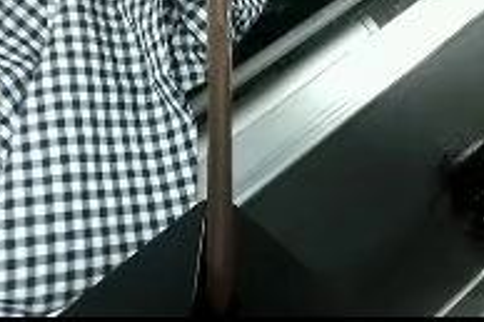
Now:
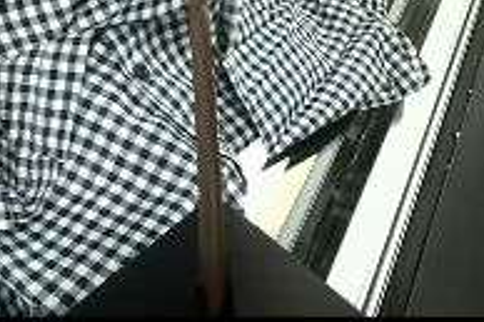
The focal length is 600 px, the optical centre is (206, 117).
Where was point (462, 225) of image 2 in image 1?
out of view
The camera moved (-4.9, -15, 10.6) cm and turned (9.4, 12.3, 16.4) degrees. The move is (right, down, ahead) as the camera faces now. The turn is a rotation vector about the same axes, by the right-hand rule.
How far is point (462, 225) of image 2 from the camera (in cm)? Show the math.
Same point in image 1: out of view, so can't triangulate
Depth by eye: about 44.5 cm
